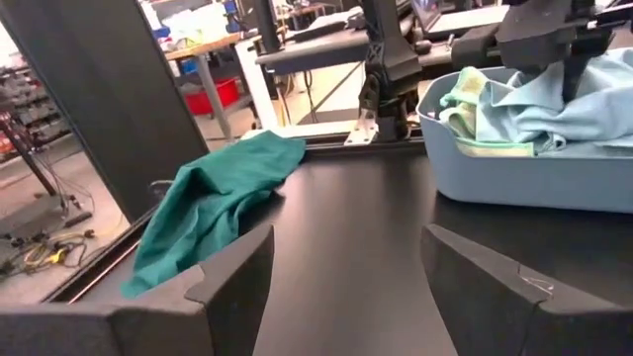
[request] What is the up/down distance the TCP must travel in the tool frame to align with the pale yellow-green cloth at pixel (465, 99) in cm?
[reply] 1.7 centimetres up
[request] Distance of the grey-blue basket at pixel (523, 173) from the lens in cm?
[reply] 33.5 centimetres
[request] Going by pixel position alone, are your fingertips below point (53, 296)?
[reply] No
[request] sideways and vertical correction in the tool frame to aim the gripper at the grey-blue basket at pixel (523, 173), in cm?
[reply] 20.5 centimetres right; 5.1 centimetres down
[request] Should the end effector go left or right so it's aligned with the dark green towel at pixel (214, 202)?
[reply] Left
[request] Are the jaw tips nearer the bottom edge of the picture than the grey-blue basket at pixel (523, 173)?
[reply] Yes
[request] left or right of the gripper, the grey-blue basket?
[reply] Right
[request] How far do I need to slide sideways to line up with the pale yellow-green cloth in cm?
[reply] 16.8 centimetres right
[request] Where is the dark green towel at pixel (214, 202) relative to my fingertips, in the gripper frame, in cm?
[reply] 17.2 centimetres left; 14.1 centimetres down; 35.2 centimetres forward
